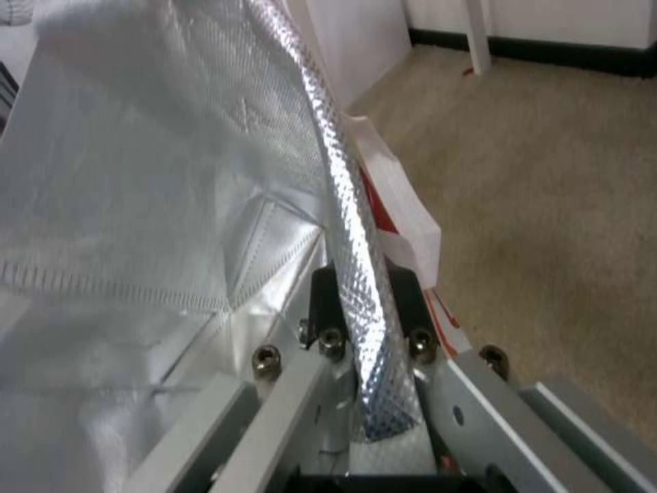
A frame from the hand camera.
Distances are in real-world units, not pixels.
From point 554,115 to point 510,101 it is 13.2 centimeters.
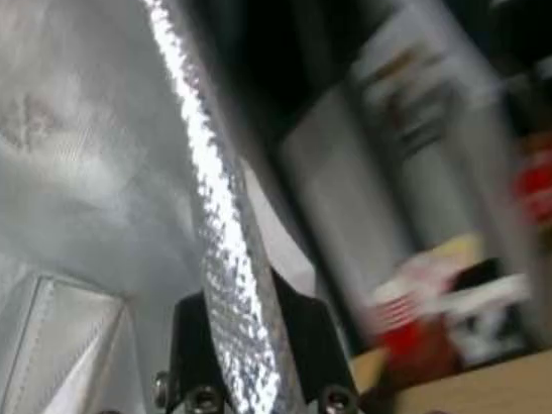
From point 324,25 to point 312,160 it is 20.8 centimeters.
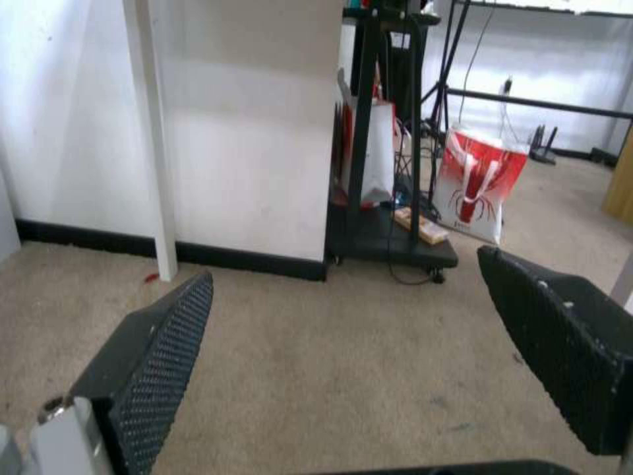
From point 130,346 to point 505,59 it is 314.4 centimeters.
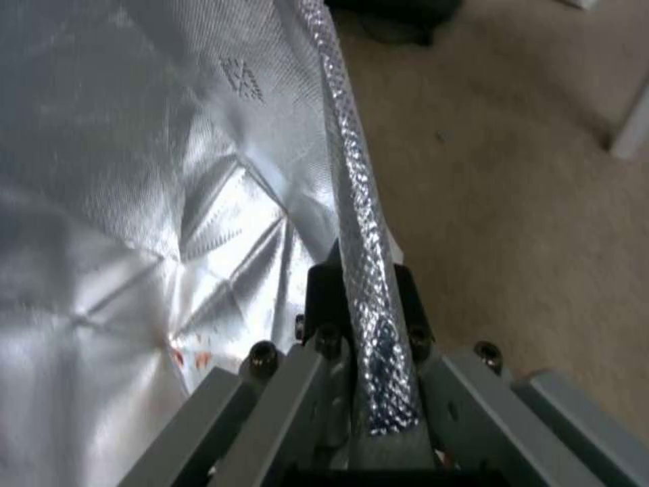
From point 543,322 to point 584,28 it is 70.2 centimeters.
